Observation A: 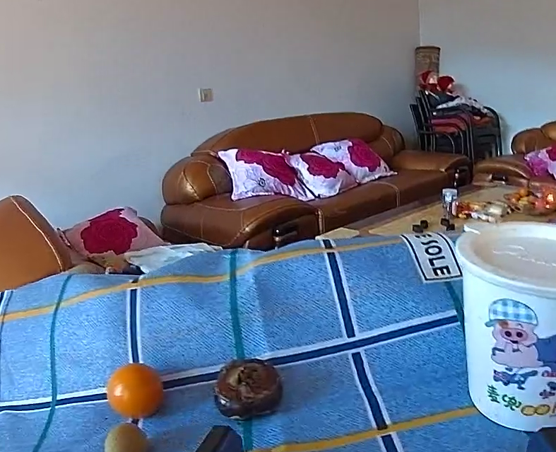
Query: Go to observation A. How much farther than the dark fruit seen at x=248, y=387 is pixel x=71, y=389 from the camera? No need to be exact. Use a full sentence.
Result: Compared with the dark fruit seen at x=248, y=387, pixel x=71, y=389 is farther from the lens by 46 mm.
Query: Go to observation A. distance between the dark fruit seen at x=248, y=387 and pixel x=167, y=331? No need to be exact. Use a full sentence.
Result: A string stretched from the dark fruit seen at x=248, y=387 to pixel x=167, y=331 would measure 86 mm.
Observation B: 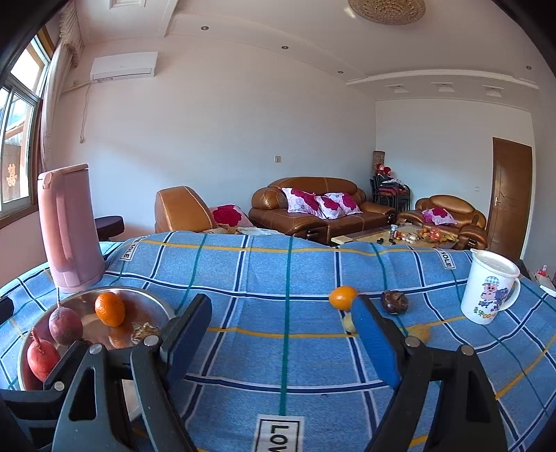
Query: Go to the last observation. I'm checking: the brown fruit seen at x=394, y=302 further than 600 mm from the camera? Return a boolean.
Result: False
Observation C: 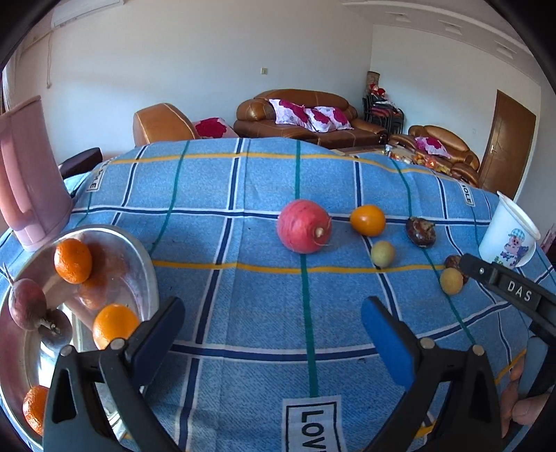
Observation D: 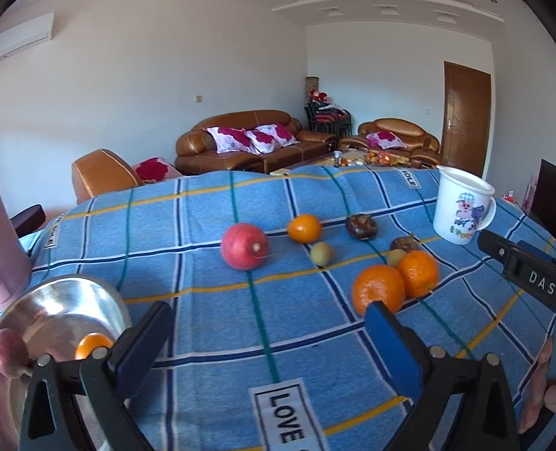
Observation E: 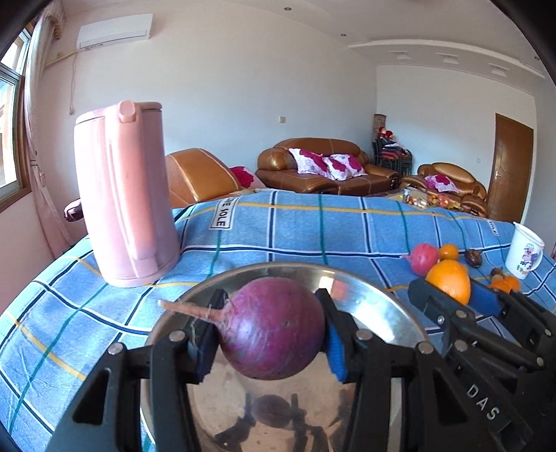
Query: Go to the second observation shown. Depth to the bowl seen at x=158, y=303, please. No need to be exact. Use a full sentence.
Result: The bowl seen at x=158, y=303 lies at roughly 218 mm from the camera.
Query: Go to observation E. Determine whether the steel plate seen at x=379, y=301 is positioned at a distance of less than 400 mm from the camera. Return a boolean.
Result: True
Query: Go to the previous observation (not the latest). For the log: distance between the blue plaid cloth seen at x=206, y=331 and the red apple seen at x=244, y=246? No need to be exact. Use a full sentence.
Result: The distance from the blue plaid cloth seen at x=206, y=331 to the red apple seen at x=244, y=246 is 89 mm.
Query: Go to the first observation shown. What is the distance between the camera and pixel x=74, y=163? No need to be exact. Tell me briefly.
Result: The camera depth at pixel x=74, y=163 is 2326 mm.
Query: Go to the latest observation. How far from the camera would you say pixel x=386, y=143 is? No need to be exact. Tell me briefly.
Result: The camera's distance to pixel x=386, y=143 comes out to 3429 mm.
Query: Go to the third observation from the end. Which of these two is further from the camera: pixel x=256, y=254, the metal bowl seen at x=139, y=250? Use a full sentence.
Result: Comparing pixel x=256, y=254 with the metal bowl seen at x=139, y=250, the object at greater depth is pixel x=256, y=254.
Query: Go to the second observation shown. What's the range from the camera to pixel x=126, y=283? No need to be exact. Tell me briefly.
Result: The photo places pixel x=126, y=283 at a depth of 295 mm.
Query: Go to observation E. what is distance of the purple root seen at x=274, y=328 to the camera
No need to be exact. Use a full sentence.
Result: Seen from the camera, the purple root seen at x=274, y=328 lies at a depth of 73 mm.
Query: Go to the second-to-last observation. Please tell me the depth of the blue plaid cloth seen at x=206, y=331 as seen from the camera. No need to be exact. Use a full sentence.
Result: The distance between the lens and the blue plaid cloth seen at x=206, y=331 is 171 mm.
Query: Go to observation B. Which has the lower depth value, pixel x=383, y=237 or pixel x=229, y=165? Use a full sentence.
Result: Of pixel x=383, y=237 and pixel x=229, y=165, nearest the camera position is pixel x=383, y=237.
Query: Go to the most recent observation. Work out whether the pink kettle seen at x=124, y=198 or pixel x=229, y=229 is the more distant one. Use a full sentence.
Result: Looking at the pink kettle seen at x=124, y=198 and pixel x=229, y=229, the one further back is pixel x=229, y=229.
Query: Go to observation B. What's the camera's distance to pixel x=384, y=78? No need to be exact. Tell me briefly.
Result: The photo places pixel x=384, y=78 at a depth of 2593 mm.
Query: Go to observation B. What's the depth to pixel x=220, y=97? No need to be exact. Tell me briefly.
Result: Pixel x=220, y=97 lies at roughly 2100 mm from the camera.
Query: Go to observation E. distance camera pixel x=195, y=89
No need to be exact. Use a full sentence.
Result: Relative to the camera, pixel x=195, y=89 sits at a depth of 1861 mm.
